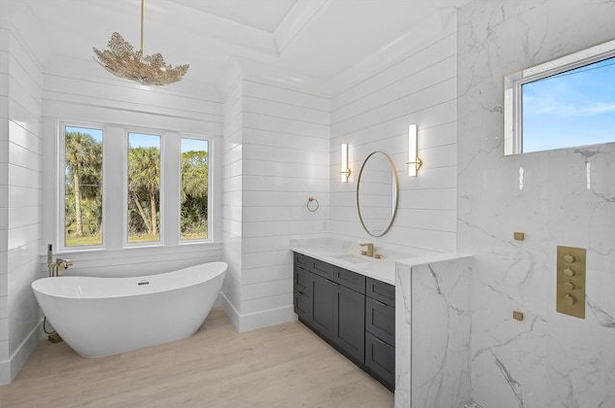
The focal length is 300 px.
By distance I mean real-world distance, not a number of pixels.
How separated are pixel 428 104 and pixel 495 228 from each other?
1173mm

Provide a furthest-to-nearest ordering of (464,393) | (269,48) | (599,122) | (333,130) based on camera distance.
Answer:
(333,130), (269,48), (464,393), (599,122)

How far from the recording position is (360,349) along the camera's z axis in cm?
253

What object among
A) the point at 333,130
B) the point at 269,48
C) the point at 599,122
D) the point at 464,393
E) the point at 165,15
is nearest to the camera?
the point at 599,122

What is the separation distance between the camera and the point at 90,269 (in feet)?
11.1

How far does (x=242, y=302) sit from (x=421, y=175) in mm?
2296

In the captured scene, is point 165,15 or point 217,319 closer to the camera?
point 165,15

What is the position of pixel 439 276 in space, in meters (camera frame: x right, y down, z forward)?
(0.90, 0.49, 2.04)

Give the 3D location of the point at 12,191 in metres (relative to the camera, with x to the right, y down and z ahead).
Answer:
(-2.40, -0.10, 2.45)

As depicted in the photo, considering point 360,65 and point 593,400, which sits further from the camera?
point 360,65

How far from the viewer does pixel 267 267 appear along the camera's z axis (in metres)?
3.49

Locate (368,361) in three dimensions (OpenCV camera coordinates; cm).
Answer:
(50, 128, 244)

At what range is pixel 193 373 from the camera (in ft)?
8.37

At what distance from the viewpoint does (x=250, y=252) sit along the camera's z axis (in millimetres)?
3381

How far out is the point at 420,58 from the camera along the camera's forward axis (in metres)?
2.67

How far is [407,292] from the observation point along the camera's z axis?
1.90 metres

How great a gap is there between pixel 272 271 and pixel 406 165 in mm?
1900

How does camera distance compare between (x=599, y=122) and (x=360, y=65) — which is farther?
(x=360, y=65)

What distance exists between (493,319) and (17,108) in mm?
4078

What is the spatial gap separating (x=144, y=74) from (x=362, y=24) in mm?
1840

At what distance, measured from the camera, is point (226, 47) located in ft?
10.1

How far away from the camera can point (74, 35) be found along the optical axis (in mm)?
2824

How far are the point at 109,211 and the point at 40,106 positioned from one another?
48.7 inches
